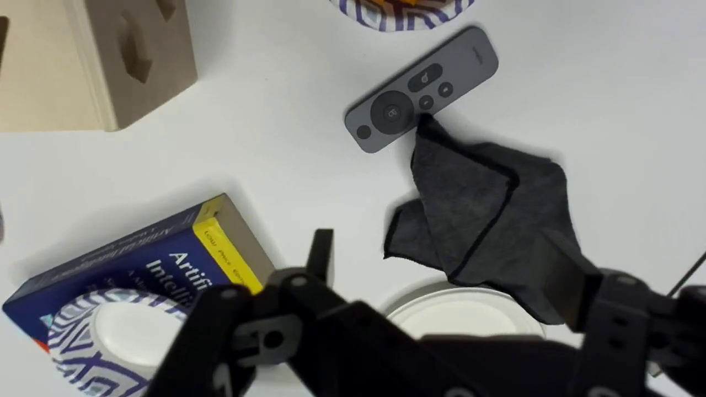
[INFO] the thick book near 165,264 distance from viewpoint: 37.4 centimetres.
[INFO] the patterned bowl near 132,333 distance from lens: 40.6 centimetres.
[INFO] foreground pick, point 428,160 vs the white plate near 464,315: Point 428,160.
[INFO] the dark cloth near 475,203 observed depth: 37.3 centimetres.
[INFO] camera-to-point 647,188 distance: 41.2 centimetres.
